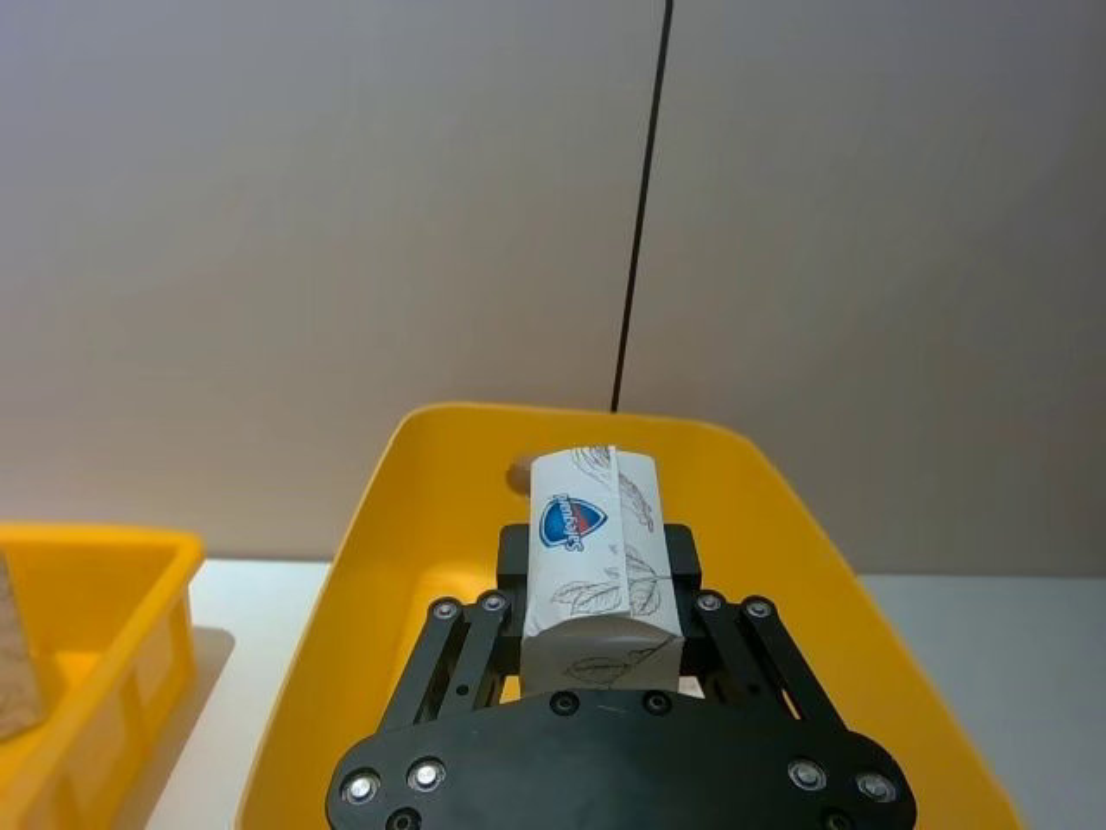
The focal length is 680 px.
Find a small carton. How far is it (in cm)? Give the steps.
Location: (595, 564)
Endpoints: (527, 569), (671, 569)
Apparent size = 671 − 527 = 144 px
Actual size ≈ 3.2 cm
Depth = focal length × actual size ÷ apparent size = 680 × 3.2 ÷ 144 = 15.1 cm
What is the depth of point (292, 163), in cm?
34.7
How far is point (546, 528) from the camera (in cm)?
15.8
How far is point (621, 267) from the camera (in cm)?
38.6
